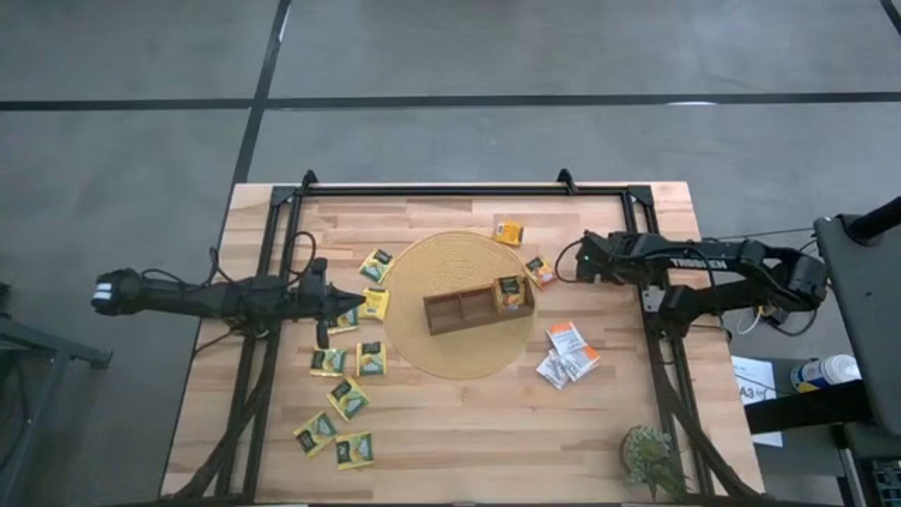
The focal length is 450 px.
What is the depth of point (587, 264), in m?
1.017
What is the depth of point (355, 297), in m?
0.922
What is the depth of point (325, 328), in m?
0.851
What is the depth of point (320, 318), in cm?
88.6
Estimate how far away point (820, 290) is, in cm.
66.0
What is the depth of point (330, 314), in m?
0.885
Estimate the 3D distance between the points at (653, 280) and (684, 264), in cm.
21.8
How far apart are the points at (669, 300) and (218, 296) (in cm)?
88.7
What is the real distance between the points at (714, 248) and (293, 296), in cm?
76.3
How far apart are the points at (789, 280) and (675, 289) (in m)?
0.243
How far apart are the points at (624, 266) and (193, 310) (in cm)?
85.2
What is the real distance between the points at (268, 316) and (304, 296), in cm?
9.8
